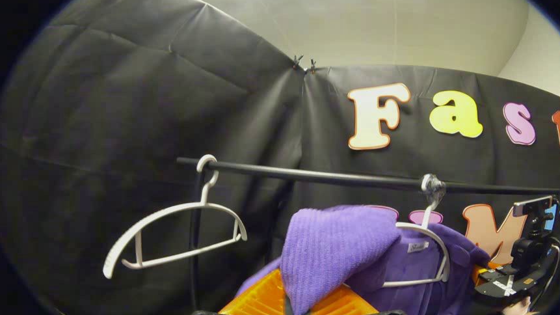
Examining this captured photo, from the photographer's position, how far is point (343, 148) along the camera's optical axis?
83.6 centimetres

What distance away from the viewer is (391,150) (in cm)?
71.1

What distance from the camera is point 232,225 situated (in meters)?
0.653

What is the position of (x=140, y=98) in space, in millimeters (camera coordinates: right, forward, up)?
(-358, 422, 172)

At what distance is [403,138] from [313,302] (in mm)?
787

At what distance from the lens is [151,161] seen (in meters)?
0.456

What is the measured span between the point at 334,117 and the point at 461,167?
60.3cm

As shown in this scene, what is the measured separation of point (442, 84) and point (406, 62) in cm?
35.6

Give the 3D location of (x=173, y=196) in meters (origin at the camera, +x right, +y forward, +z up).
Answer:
(-0.289, 0.503, -0.116)

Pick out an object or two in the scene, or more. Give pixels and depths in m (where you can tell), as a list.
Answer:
- empty hanger (175, 237)
- white hanger (444, 252)
- purple sweater (337, 249)
- black rail (337, 178): 0.276 m

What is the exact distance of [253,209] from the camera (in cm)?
70.8

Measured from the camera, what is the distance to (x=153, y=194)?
0.456 m

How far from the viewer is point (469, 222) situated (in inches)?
17.23

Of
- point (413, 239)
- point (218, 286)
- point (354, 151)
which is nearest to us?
point (413, 239)

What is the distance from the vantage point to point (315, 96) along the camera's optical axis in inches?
40.17

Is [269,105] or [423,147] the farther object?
[269,105]

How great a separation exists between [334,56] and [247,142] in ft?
2.824
